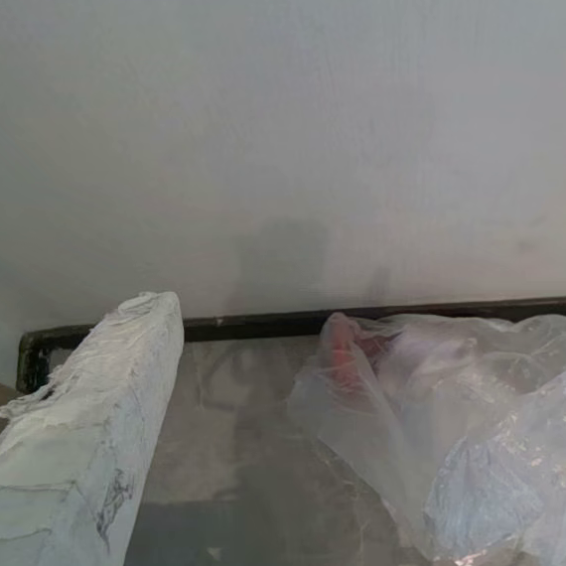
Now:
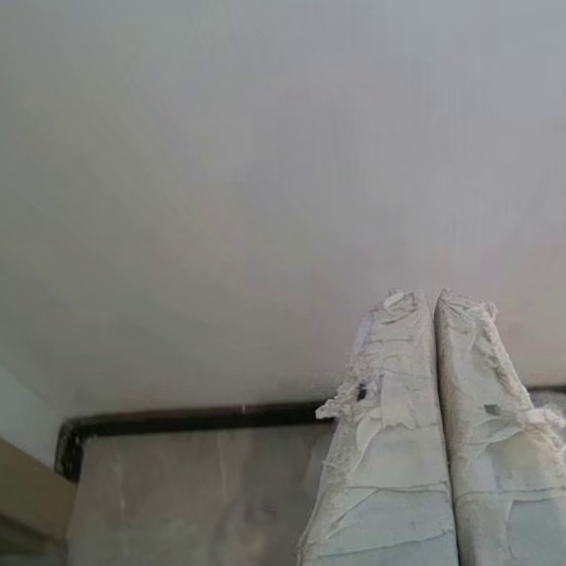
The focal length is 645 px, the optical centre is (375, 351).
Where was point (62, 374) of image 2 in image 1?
[13, 288]
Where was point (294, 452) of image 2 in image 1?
[276, 365]
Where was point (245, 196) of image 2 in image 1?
[202, 93]
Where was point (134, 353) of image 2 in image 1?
[91, 267]
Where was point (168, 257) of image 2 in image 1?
[115, 165]
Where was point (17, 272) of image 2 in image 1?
out of view
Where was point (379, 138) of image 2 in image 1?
[369, 22]
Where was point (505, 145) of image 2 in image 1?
[530, 32]
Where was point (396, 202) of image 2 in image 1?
[390, 101]
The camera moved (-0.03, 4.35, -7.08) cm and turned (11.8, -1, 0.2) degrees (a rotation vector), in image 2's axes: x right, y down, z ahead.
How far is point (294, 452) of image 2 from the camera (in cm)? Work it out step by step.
Same point in image 1: (276, 365)
Lens distortion: small
With the camera's turn undone = (276, 365) rotated by (-11.8, 1, -0.2) degrees = (285, 501)
Shift in y = 501 - 452 = 49 px
Pixels from centre = 501 - 351 = 150 px
Depth = (focal length * move down - pixels from centre * move ahead) / shift = (645 * 4.35 - 150 * (-7.08)) / 49 = (2805.75 - (-1062)) / 49 = 3867.75 / 49 = 78.9 cm
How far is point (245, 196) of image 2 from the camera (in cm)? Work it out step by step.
Same point in image 1: (202, 93)
Lens distortion: small
With the camera's turn undone = (202, 93) rotated by (-11.8, 1, -0.2) degrees = (223, 239)
Shift in y = 239 - 196 = 43 px
Pixels from centre = 239 - 351 = -112 px
Depth = (focal length * move down - pixels from centre * move ahead) / shift = (645 * 4.35 - (-112) * (-7.08)) / 43 = (2805.75 - 792.96) / 43 = 2012.79 / 43 = 46.8 cm
